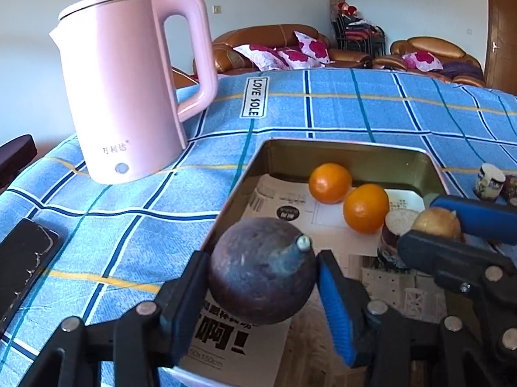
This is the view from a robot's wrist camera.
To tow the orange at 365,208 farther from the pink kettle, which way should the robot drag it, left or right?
right
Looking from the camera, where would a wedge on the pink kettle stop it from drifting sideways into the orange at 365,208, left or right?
right
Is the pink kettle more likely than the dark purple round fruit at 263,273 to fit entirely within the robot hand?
no
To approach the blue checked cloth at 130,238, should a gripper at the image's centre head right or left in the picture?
left
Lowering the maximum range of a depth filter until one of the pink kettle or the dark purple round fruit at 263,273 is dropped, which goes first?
the pink kettle
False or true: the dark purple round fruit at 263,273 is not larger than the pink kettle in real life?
true
